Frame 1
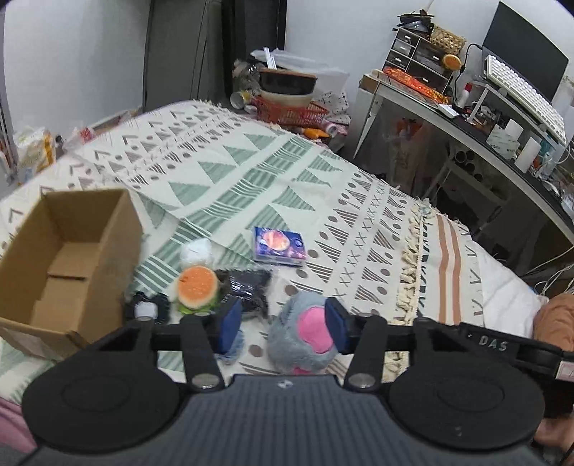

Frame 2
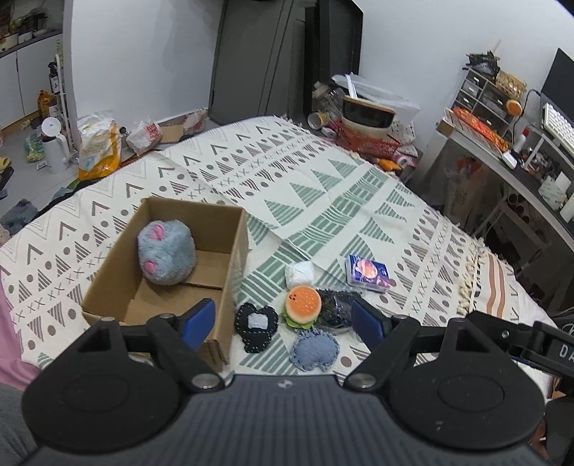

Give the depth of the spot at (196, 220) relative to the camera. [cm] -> 36.7 cm
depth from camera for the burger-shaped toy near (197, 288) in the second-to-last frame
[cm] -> 28.8 cm
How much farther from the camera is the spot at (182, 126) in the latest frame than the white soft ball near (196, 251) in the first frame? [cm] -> 109.9 cm
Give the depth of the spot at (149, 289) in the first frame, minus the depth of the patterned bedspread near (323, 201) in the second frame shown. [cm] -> -24.8 cm
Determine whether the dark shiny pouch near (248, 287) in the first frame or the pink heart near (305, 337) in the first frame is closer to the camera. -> The pink heart
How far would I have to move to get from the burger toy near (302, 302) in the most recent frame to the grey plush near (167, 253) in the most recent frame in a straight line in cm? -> 18.6 cm
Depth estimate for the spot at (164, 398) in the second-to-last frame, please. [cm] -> 4.9 cm
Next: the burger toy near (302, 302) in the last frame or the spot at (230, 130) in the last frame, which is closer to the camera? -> The burger toy near (302, 302) in the last frame
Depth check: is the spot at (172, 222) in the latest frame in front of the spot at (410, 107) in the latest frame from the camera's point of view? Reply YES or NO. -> YES
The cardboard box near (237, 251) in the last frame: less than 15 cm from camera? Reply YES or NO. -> NO
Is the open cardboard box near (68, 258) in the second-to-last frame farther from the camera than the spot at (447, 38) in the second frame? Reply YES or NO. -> NO
